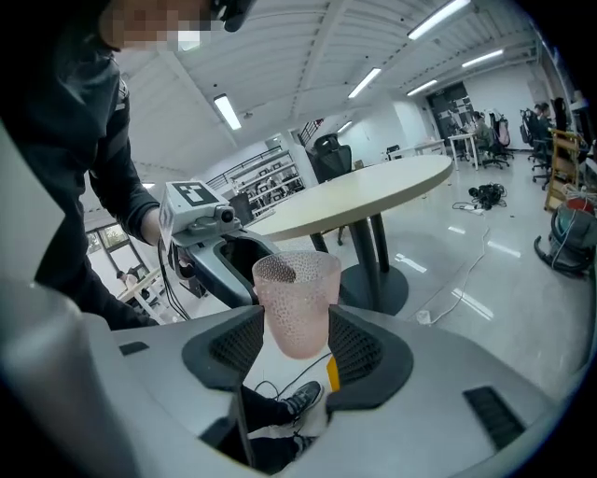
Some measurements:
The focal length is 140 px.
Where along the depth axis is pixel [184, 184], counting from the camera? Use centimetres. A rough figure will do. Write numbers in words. sixteen centimetres
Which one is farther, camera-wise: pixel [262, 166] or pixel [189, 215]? pixel [262, 166]
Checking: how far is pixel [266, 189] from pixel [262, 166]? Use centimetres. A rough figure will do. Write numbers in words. sixty-seven centimetres
